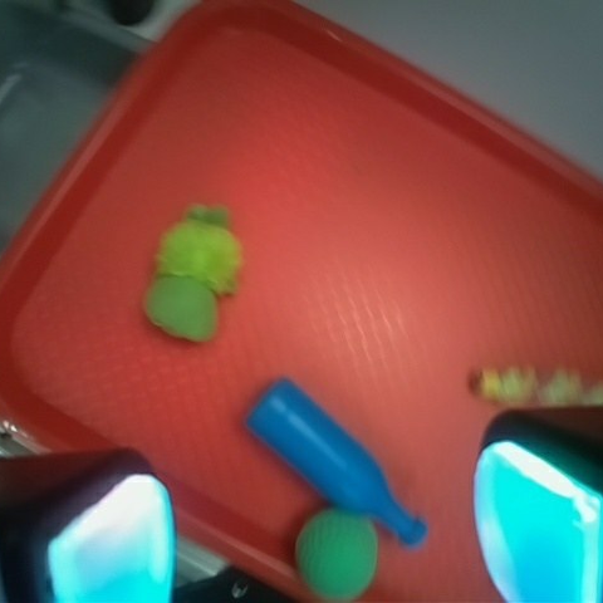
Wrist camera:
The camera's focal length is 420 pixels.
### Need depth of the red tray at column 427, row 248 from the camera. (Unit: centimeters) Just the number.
24.4

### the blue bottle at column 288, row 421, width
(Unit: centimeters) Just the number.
3.0

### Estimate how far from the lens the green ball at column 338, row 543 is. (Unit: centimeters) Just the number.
19.0

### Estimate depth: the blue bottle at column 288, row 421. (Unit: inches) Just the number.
7.7

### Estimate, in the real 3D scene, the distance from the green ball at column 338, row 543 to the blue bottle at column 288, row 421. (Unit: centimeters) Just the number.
6.1

